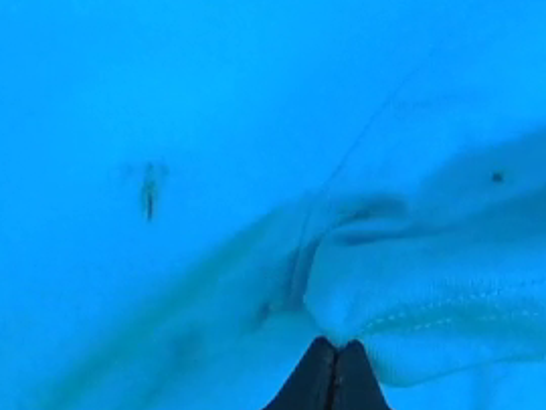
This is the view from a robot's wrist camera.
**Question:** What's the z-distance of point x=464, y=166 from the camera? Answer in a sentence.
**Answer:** It's roughly 17.3 cm from the lens.

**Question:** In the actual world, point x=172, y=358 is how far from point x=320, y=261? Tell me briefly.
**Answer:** Around 3.9 cm, point to point.

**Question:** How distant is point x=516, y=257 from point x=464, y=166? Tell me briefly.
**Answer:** Estimated: 2.3 cm.

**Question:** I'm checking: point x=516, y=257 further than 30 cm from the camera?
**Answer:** nope

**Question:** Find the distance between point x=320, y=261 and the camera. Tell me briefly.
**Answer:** Roughly 17.1 cm.

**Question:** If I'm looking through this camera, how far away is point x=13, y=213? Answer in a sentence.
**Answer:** I'd estimate 16.2 cm.

